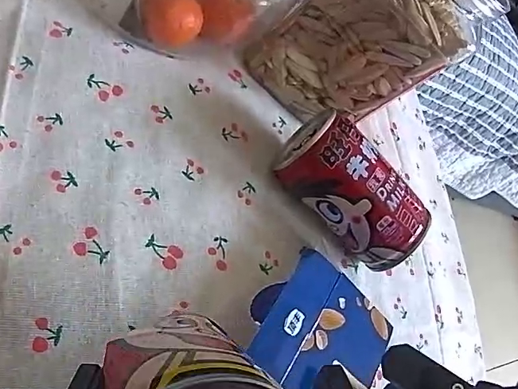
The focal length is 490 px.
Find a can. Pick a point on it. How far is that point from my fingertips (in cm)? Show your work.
Where the fingertips would meet: at (214, 379), depth ≈ 13.1 cm
Can: at (329, 166), depth ≈ 24.3 cm
Ahead = object depth - fingertip depth = 24.3 - 13.1 = 11.2 cm
Right of the fingertips ≈ 5.8 cm
Down from the fingertips ≈ -7.8 cm
Distance = √(ahead² + right² + down²) = √(11.2² + 5.8² + (-7.8)²) = 14.8 cm
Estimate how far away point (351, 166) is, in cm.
24.3
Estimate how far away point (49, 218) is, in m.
0.197
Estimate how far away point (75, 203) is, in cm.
20.5
